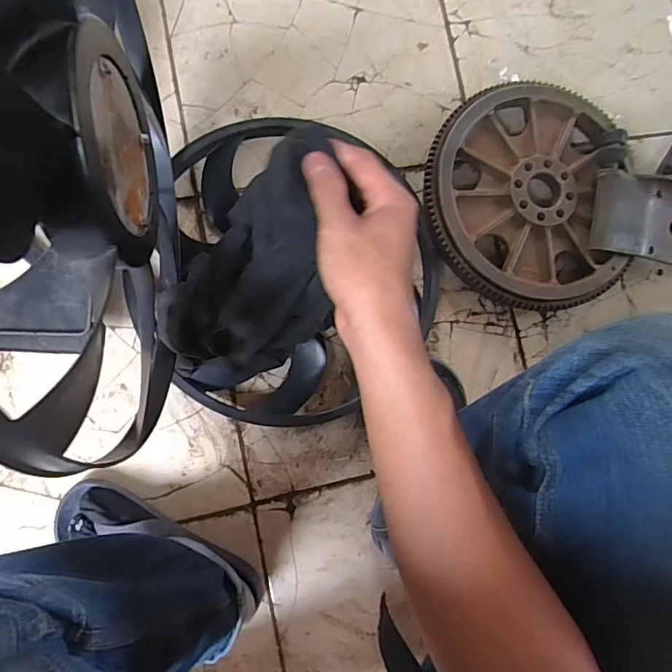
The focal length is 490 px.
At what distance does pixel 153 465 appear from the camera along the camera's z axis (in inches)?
23.23

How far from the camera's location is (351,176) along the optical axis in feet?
1.022

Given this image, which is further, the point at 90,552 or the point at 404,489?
the point at 90,552

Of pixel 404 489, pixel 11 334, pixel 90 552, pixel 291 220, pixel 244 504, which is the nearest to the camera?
pixel 404 489

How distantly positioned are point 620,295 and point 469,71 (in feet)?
1.293

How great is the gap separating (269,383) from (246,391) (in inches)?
1.18

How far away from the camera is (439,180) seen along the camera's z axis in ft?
2.084

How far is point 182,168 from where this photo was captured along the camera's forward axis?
627 millimetres

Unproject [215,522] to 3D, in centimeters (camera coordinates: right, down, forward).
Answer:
(-14.9, 23.1, 60.0)

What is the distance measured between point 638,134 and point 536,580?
0.724 metres

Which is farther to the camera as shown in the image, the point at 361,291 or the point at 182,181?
the point at 182,181

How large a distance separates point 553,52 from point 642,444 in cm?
70.3

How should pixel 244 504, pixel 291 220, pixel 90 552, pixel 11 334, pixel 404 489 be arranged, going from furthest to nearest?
1. pixel 244 504
2. pixel 11 334
3. pixel 90 552
4. pixel 291 220
5. pixel 404 489

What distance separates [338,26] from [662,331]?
0.637 m

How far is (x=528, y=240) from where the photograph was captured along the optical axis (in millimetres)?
655

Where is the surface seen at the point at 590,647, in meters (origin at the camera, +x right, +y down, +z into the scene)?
(0.136, 0.167, 0.260)

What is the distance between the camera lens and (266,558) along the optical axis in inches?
23.86

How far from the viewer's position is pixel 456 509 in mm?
262

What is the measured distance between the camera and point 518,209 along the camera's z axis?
652mm

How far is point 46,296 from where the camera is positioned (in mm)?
544

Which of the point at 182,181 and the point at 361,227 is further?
the point at 182,181

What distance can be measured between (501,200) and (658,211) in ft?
0.723

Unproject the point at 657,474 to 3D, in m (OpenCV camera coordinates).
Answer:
(0.150, 0.065, 0.227)
